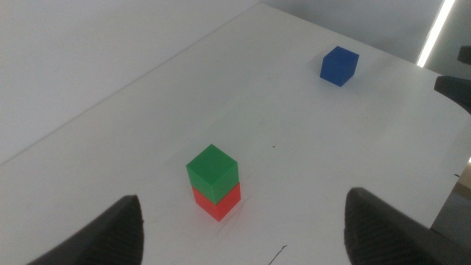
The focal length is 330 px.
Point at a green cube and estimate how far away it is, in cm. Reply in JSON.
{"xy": [213, 171], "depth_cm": 44.4}
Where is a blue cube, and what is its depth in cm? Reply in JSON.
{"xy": [341, 59], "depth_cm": 66.1}
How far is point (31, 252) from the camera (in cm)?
51.5
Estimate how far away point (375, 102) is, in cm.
65.5
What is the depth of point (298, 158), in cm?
58.6
